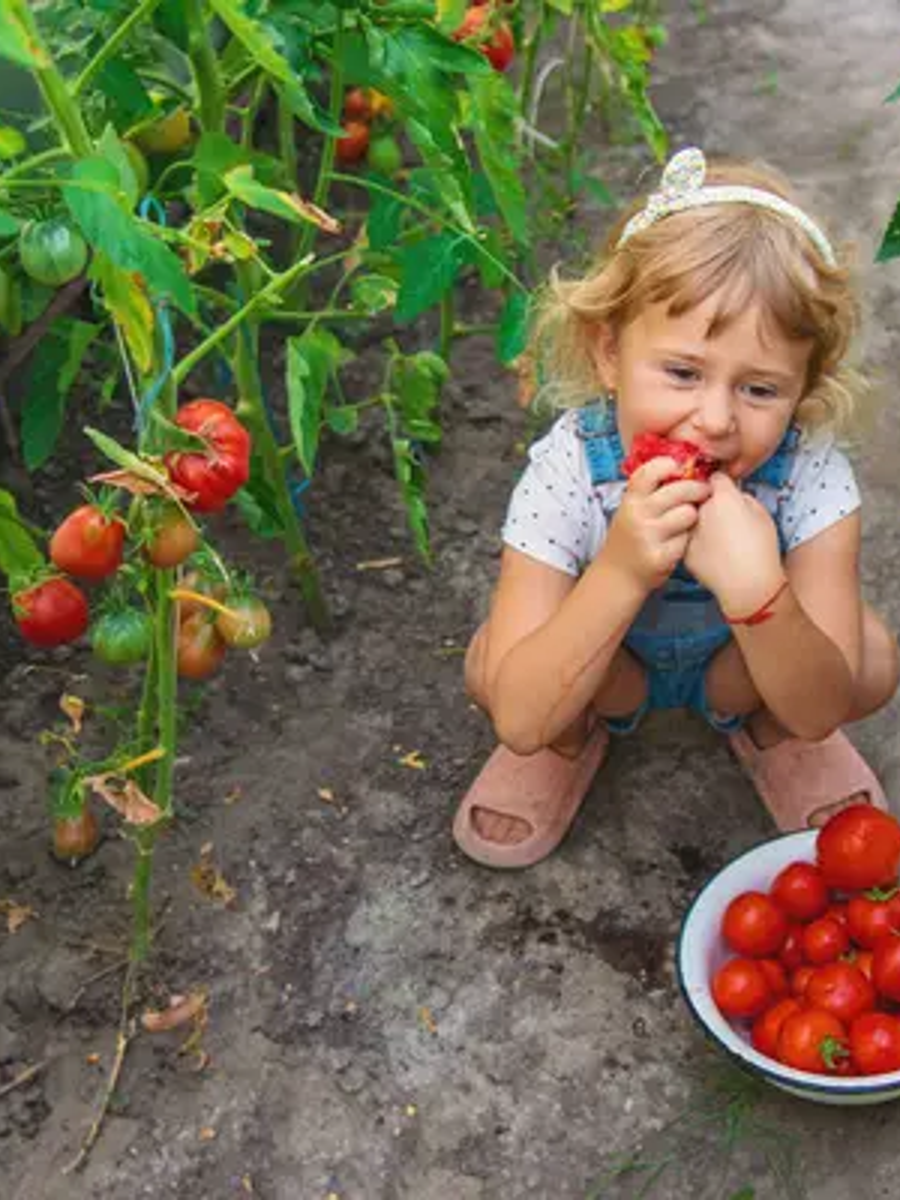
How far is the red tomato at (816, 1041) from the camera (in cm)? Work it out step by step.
Edges: (776, 1041), (845, 1041)
Physical size ≈ 6.5 cm
Apparent size = 845 − 776 = 69 px
Focal length ≈ 1720 px
Distance = focal length × physical size / apparent size = 1720 × 6.5 / 69 = 162.0 cm
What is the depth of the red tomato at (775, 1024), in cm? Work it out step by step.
Edges: (787, 997), (759, 1052)
Physical size ≈ 5.9 cm
Apparent size = √((787 − 759)² + (1052 − 997)²) = 62 px
Distance = focal length × physical size / apparent size = 1720 × 5.9 / 62 = 163.7 cm
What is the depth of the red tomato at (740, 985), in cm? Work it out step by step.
Edges: (710, 989), (777, 989)
Physical size ≈ 6.6 cm
Apparent size = 777 − 710 = 67 px
Distance = focal length × physical size / apparent size = 1720 × 6.6 / 67 = 169.4 cm
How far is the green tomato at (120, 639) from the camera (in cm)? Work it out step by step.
Edges: (87, 636), (152, 636)
Physical size ≈ 6.1 cm
Apparent size = 152 − 87 = 65 px
Distance = focal length × physical size / apparent size = 1720 × 6.1 / 65 = 161.4 cm
